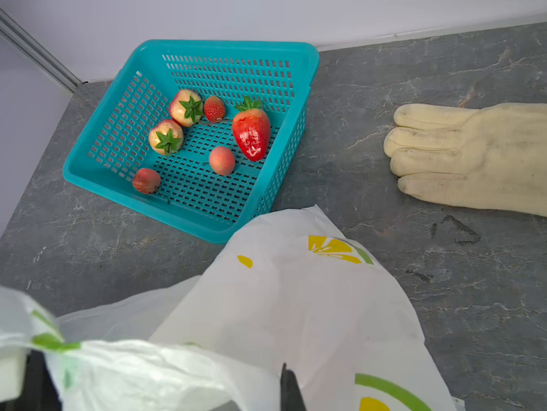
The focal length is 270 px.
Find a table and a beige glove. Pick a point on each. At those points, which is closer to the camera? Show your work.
Table: at (534, 313), depth ≈ 26.8 cm
Beige glove: at (522, 163), depth ≈ 30.8 cm
Compare the depths: 26.8 < 30.8
Answer: table
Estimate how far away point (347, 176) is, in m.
0.38
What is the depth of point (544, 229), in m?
0.29
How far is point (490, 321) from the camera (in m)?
0.28
